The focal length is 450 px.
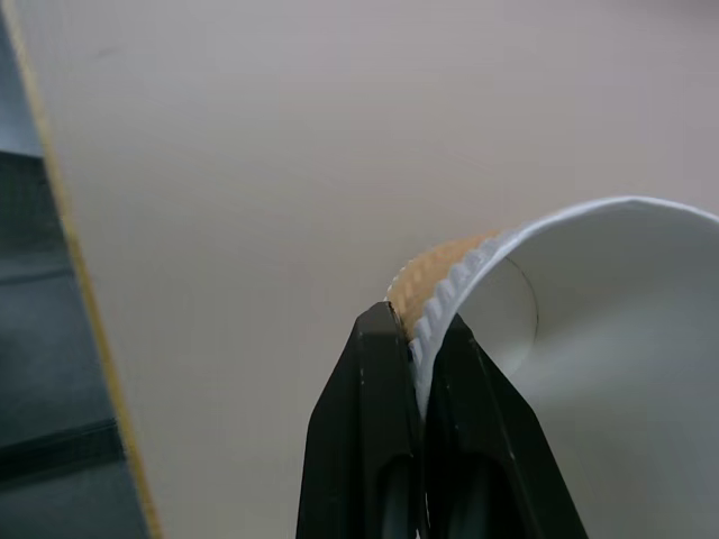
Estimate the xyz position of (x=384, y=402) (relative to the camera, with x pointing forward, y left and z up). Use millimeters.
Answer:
(61, -4, -18)

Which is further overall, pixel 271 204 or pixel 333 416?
pixel 271 204

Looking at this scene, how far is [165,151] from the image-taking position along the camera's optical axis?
0.162 metres

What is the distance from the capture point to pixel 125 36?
15.6cm

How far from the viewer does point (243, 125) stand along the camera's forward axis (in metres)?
0.164

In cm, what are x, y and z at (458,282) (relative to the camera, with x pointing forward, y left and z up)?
(6.9, -1.6, -0.2)

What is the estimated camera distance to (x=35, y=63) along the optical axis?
15.2 centimetres

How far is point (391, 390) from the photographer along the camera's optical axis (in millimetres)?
63

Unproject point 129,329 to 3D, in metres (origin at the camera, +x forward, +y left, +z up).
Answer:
(0.164, 0.083, -0.022)

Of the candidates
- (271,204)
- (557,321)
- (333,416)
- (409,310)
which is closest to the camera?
(333,416)

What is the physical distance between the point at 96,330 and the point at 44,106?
0.081m

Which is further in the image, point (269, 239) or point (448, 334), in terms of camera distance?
point (269, 239)

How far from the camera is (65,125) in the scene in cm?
15.6

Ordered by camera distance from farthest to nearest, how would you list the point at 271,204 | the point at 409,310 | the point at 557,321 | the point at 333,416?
the point at 271,204
the point at 557,321
the point at 409,310
the point at 333,416

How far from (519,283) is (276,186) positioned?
93 mm

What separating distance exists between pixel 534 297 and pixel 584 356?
0.078 ft

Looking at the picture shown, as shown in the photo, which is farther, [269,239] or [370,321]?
[269,239]

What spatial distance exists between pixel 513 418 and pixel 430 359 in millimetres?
14

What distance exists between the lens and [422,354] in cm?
6.8

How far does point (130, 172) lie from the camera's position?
0.528ft

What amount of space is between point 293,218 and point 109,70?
0.275 ft

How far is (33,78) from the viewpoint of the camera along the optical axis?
0.152m
